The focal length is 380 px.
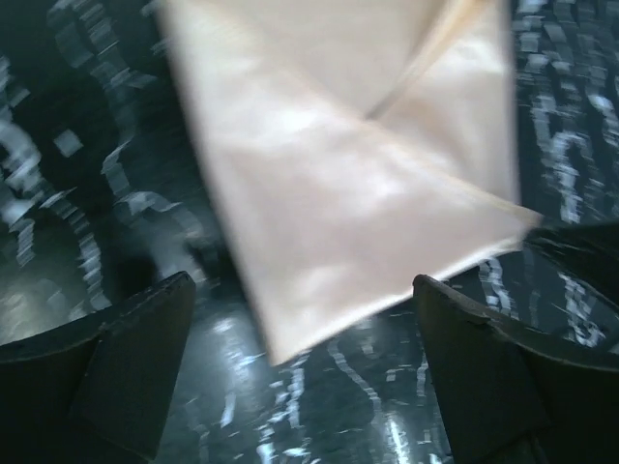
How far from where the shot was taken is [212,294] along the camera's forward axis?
212 mm

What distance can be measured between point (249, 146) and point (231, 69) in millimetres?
44

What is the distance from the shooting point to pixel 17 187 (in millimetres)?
172

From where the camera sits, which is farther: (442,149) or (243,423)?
(442,149)

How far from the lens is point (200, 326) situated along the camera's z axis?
0.209 m

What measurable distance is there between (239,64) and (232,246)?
104 mm

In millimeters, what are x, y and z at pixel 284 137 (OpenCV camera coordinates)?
(-16, -59, 227)

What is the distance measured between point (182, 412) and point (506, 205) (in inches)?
10.70

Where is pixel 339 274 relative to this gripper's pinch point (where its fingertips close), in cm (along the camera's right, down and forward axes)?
(2.1, 0.6, 9.6)

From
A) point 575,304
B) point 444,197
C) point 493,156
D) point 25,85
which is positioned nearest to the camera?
point 25,85

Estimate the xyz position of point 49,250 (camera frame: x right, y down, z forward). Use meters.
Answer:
(-0.124, 0.007, 0.178)

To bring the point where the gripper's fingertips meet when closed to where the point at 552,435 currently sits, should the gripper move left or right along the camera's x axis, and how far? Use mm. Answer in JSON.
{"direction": "right", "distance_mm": 46}

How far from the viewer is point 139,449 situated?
0.099 metres

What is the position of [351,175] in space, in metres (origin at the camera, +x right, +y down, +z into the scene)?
(0.027, -0.039, 0.247)

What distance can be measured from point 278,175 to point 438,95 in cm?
14.4

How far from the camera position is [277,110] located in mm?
225

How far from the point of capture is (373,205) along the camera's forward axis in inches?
10.01

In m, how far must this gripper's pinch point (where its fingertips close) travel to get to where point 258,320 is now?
0.085

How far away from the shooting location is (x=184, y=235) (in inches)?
8.03

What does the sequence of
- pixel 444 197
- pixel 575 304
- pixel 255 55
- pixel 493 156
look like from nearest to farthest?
pixel 255 55
pixel 444 197
pixel 493 156
pixel 575 304

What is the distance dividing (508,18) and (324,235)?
25.1 centimetres

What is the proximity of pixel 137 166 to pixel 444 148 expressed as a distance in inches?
8.30

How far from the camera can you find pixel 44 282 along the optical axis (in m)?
0.177

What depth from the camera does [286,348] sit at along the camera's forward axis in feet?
0.740

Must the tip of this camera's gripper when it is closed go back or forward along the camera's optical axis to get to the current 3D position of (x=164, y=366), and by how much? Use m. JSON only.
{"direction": "back", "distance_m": 0.033}

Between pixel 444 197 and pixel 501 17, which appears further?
pixel 501 17

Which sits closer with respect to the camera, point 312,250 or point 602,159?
point 312,250
